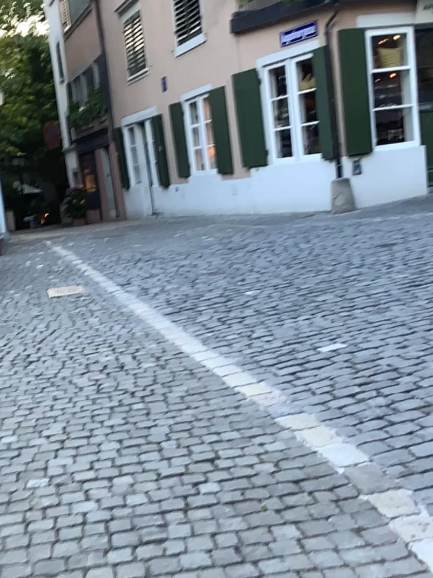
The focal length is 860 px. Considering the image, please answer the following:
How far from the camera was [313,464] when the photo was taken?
3.39 metres

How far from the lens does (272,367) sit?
480cm

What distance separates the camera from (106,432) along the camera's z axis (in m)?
3.99

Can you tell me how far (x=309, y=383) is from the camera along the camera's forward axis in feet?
14.6

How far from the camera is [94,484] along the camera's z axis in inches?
132

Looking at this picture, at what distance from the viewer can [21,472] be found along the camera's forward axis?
3537mm

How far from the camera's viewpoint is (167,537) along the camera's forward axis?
112 inches

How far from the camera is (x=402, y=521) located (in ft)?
9.29
